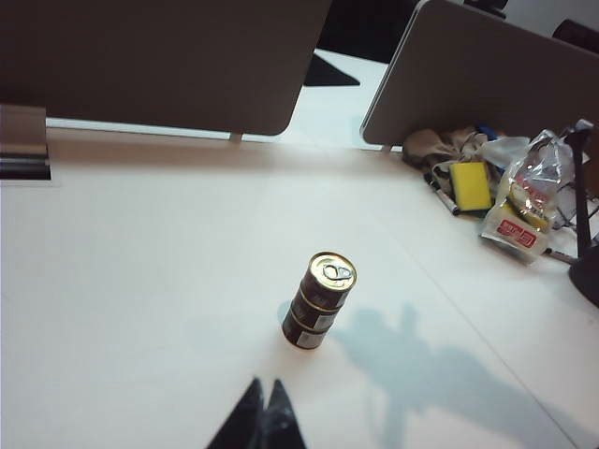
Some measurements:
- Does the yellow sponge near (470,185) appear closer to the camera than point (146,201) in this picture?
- No.
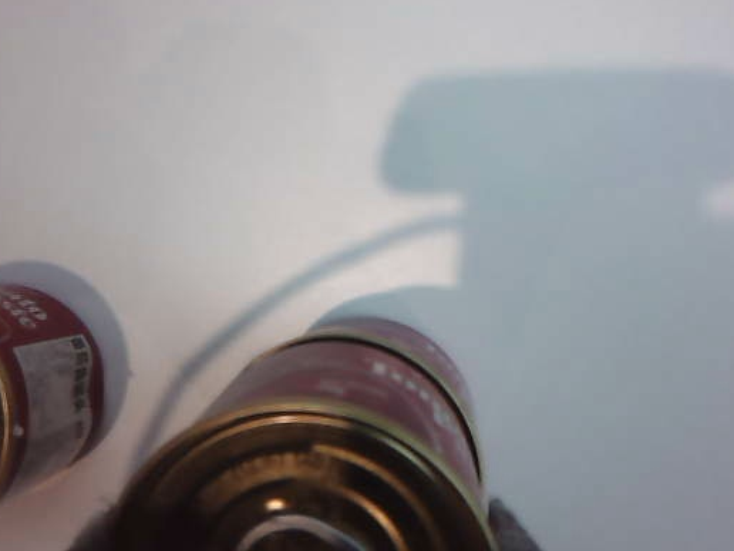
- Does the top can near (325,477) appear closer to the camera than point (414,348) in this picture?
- Yes.
